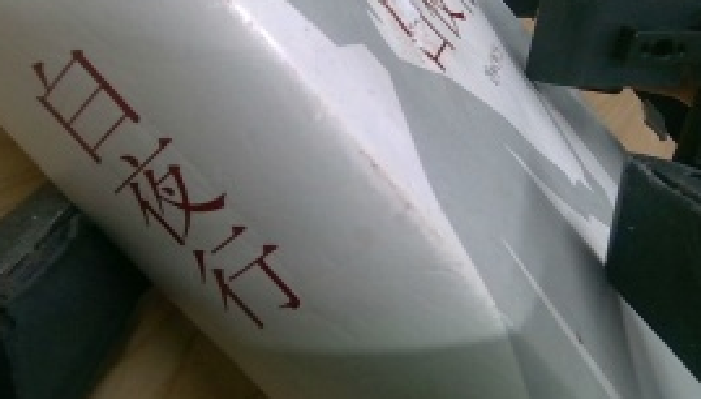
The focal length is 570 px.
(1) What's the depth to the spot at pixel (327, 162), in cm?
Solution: 5.9cm
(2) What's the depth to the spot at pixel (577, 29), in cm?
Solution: 12.4cm
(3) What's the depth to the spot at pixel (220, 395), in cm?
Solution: 10.2cm
